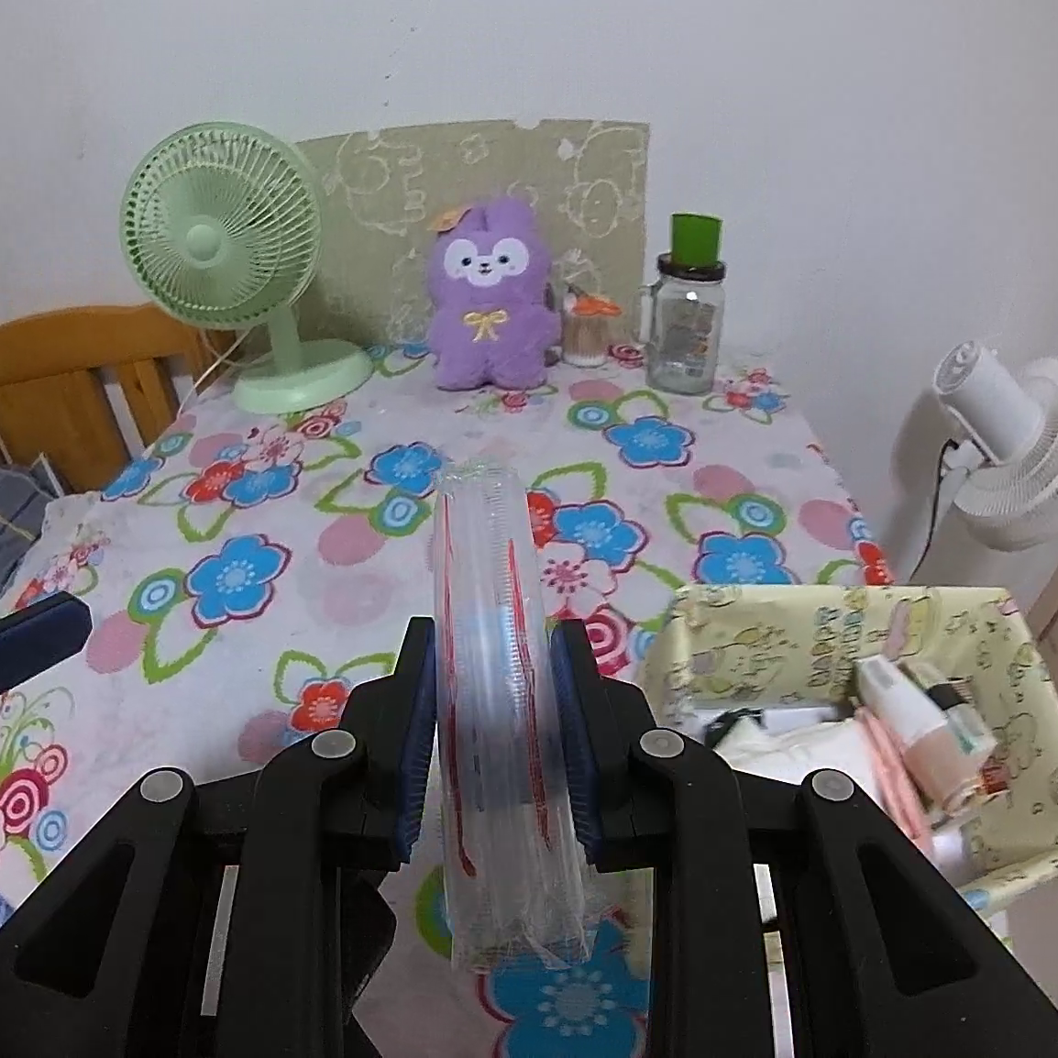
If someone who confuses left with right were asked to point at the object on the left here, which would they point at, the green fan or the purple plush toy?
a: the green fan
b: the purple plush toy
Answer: b
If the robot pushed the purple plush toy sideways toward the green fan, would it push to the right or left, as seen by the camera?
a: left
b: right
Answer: a
